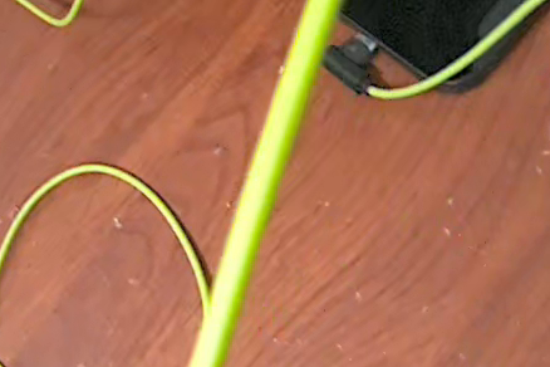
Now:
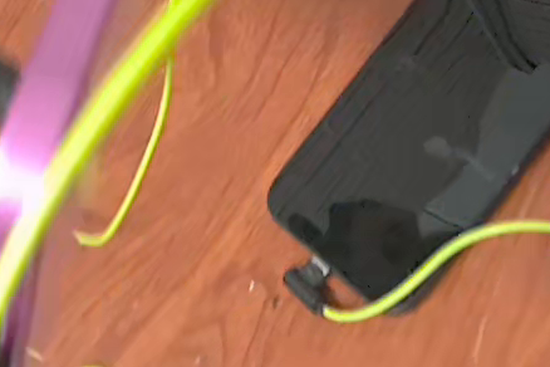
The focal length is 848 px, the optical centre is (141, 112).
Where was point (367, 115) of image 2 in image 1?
out of view
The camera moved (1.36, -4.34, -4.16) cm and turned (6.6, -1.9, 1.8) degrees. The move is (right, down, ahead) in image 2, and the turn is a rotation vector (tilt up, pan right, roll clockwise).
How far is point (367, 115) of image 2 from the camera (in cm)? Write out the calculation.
Match in image 1: out of view, so can't triangulate
Estimated depth ≈ 31.3 cm
